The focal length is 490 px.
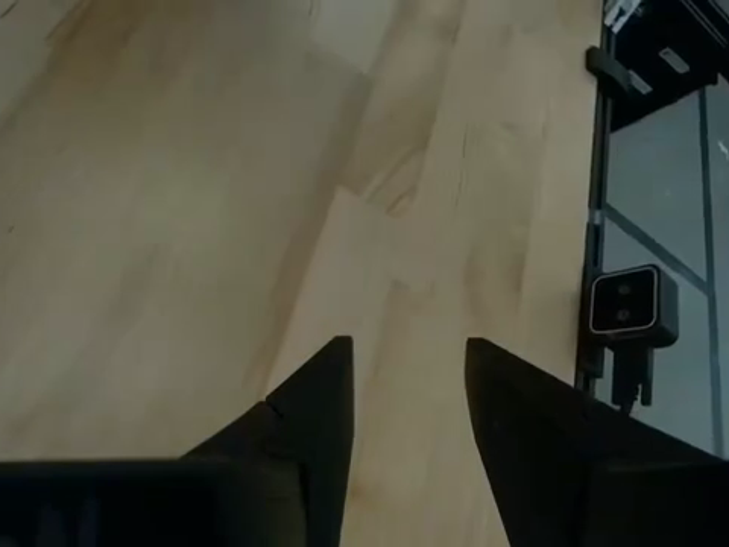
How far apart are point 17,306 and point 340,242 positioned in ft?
0.467

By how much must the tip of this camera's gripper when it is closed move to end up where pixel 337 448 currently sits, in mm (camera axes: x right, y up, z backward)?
(-15, -9, 28)

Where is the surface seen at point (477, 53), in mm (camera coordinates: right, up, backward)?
(84, 163, -366)

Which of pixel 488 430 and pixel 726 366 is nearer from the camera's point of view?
pixel 488 430

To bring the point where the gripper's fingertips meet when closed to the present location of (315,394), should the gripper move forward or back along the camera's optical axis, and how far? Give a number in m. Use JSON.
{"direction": "back", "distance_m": 0.033}

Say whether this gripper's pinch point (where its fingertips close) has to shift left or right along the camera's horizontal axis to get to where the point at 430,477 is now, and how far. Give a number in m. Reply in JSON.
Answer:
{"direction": "right", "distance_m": 0.023}

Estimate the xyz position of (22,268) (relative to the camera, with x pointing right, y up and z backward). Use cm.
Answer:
(-12.8, 0.2, -18.3)

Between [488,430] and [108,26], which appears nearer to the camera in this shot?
[488,430]

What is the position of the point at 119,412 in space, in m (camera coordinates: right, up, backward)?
(-0.094, -0.053, -0.186)

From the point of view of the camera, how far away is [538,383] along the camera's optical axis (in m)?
0.080

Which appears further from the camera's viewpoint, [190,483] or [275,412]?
[275,412]

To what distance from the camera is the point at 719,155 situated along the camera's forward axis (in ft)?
9.040

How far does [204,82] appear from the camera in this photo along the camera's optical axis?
24.3 centimetres

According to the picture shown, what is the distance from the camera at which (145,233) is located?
0.687 ft

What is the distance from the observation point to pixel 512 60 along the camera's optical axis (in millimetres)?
388

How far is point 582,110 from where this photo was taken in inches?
16.64

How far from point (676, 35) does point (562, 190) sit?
0.371m

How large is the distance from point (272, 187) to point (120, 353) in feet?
0.342

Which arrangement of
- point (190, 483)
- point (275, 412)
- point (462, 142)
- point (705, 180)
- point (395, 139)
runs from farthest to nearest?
1. point (705, 180)
2. point (462, 142)
3. point (395, 139)
4. point (275, 412)
5. point (190, 483)

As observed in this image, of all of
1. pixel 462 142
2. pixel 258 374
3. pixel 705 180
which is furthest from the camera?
pixel 705 180

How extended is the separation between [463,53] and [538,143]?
0.286 ft

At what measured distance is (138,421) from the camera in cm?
18.9

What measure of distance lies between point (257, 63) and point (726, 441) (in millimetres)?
2515

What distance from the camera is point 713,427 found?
2.013m

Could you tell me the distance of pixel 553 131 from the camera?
39.0 cm

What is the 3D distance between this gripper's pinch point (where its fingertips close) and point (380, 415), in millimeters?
143

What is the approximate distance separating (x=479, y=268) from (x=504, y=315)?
0.034 m
